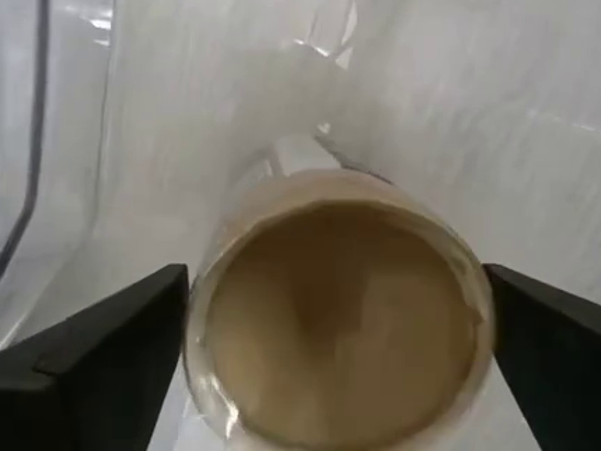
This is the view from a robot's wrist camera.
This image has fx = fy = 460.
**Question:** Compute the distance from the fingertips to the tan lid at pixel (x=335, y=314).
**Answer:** ~1.8cm

